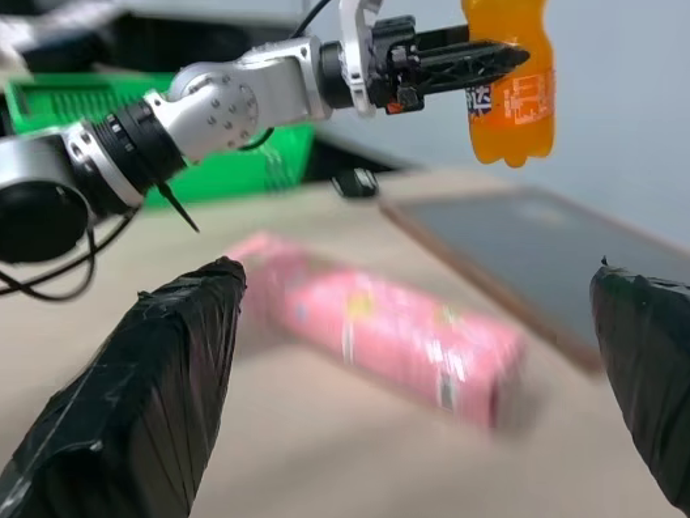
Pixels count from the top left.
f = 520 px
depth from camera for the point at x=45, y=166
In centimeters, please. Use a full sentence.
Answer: The point at x=45, y=166 is at a depth of 30.2 cm.
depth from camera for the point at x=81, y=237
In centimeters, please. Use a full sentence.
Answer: The point at x=81, y=237 is at a depth of 32.2 cm.
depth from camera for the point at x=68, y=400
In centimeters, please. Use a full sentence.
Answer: The point at x=68, y=400 is at a depth of 6.2 cm.
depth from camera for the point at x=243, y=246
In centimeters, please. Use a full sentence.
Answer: The point at x=243, y=246 is at a depth of 45.2 cm.
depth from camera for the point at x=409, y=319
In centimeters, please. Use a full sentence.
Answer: The point at x=409, y=319 is at a depth of 36.2 cm.
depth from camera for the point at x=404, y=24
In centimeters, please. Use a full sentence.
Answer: The point at x=404, y=24 is at a depth of 33.8 cm.
